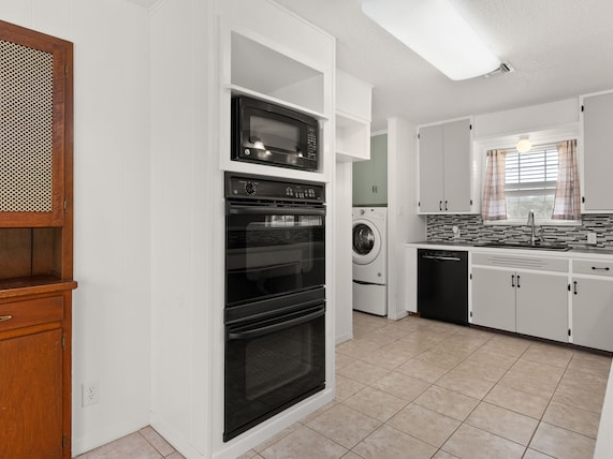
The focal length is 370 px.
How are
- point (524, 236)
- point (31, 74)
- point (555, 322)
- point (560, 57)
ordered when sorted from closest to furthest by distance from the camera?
1. point (31, 74)
2. point (560, 57)
3. point (555, 322)
4. point (524, 236)

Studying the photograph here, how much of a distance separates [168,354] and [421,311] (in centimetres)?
323

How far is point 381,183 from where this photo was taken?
4.60 metres

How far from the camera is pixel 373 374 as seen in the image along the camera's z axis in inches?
115

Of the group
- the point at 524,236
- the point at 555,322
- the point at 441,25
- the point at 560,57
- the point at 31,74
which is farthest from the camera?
the point at 524,236

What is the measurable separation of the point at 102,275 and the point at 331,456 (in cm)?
156

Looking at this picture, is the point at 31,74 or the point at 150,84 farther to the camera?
the point at 150,84

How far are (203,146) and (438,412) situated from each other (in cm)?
212

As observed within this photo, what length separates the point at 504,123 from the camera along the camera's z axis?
13.4ft

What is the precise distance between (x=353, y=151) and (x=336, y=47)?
1076mm

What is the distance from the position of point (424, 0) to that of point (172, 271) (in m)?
1.96

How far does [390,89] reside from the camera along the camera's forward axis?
346cm

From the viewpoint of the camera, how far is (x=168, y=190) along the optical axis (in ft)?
6.91

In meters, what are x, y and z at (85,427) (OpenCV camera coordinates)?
(-1.17, 1.05, 2.02)

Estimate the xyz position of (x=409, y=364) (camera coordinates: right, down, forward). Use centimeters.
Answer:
(87, 113, 312)

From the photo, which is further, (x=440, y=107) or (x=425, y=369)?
(x=440, y=107)

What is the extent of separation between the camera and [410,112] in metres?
4.19

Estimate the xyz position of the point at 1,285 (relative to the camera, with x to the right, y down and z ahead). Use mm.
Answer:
(-1374, 254, 1724)

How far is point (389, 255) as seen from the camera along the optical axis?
4.50 m

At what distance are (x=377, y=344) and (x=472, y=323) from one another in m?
1.24

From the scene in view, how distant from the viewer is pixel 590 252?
341 cm

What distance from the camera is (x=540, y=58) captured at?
9.05 ft

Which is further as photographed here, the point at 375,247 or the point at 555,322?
the point at 375,247
